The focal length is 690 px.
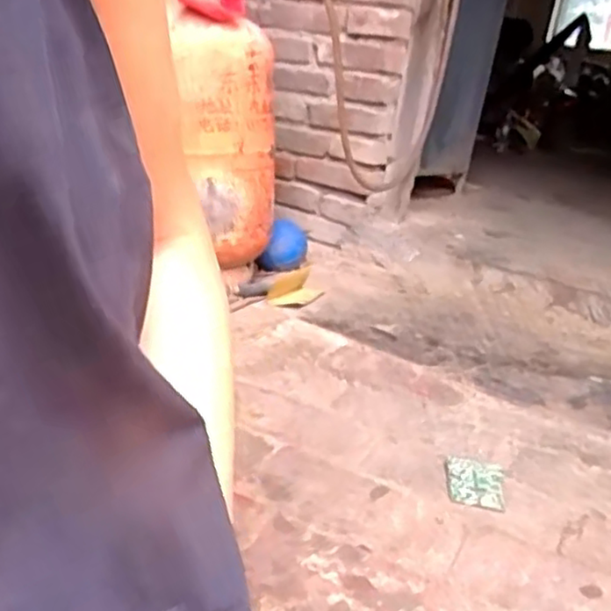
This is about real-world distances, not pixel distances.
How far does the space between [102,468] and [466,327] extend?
1.125 m

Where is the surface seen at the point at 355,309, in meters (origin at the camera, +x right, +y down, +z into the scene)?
(0.100, 0.008, 1.365)

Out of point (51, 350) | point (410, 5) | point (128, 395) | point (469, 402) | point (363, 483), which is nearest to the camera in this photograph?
point (51, 350)

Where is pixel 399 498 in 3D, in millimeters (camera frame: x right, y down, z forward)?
(108, 221, 787)

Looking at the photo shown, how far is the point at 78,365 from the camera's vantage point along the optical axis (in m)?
0.214

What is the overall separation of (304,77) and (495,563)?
50.45 inches

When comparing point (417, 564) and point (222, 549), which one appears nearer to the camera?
point (222, 549)

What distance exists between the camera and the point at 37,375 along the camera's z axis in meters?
0.208

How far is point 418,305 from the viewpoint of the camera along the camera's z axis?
4.692ft

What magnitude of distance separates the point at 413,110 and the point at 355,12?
25.6cm

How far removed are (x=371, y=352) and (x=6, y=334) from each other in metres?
1.017

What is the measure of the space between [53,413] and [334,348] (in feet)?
3.194

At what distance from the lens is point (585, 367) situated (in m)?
1.220

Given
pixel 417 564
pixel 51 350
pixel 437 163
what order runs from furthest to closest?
pixel 437 163, pixel 417 564, pixel 51 350

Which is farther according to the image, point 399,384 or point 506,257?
point 506,257

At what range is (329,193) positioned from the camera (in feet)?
5.559

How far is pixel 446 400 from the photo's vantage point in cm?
107.5

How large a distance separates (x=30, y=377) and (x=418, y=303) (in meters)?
1.278

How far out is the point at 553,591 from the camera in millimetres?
665

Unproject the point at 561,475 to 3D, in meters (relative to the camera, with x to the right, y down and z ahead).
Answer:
(0.335, 0.222, 0.895)

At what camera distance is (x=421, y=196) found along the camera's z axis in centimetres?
228.4

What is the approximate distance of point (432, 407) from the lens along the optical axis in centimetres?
102.3
